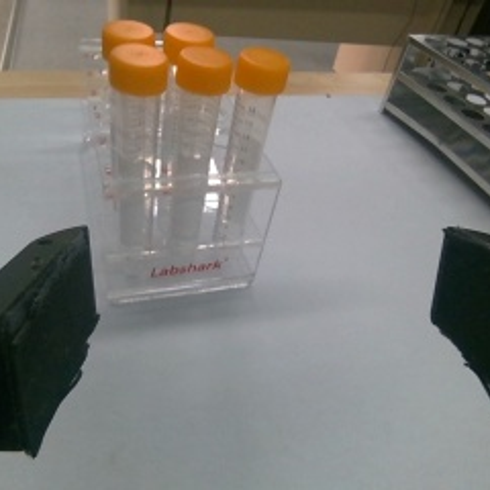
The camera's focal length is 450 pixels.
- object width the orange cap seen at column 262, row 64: 0.019 meters
